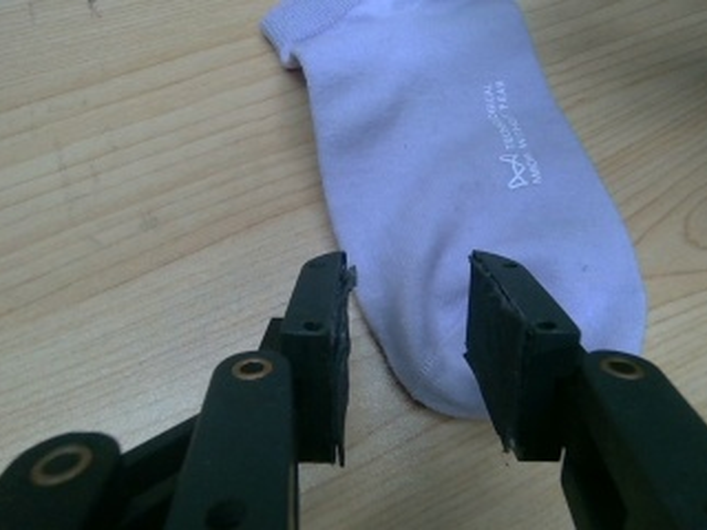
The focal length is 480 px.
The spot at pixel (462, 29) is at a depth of 16.2 centimetres.
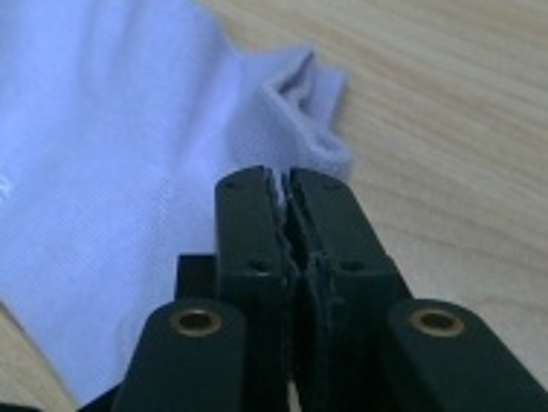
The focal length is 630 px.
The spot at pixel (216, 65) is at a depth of 15.4 centimetres.
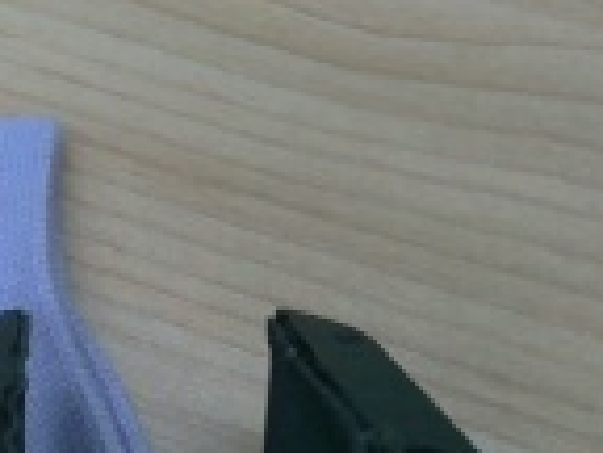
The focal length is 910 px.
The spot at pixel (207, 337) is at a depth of 12.8 centimetres.
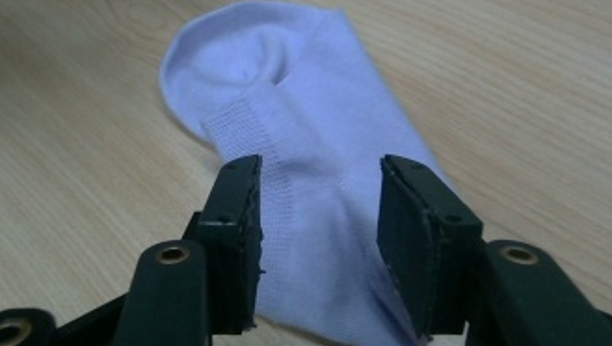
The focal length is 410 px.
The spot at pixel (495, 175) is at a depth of 14.7 centimetres.
